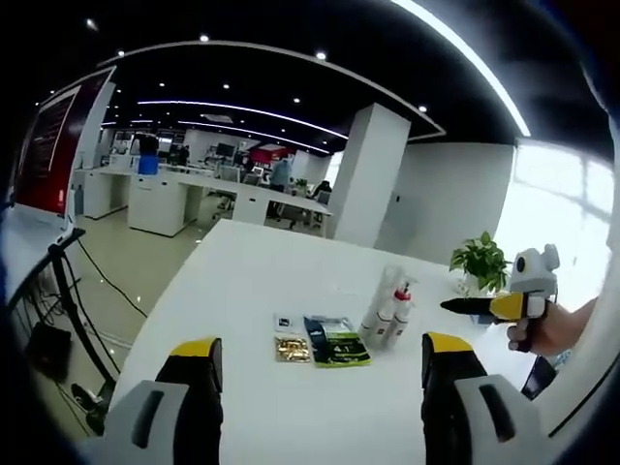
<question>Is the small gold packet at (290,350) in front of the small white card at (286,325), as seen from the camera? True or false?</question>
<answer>True</answer>
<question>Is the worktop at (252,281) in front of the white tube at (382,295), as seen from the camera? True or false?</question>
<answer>False</answer>
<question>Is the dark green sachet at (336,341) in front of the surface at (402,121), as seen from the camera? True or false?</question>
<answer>True</answer>
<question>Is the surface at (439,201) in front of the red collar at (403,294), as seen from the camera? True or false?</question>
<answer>False</answer>
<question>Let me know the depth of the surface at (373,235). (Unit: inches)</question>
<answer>The depth is 121.8 inches.</answer>
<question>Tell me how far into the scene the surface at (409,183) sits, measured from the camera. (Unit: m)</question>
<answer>It's roughly 3.391 metres from the lens.</answer>
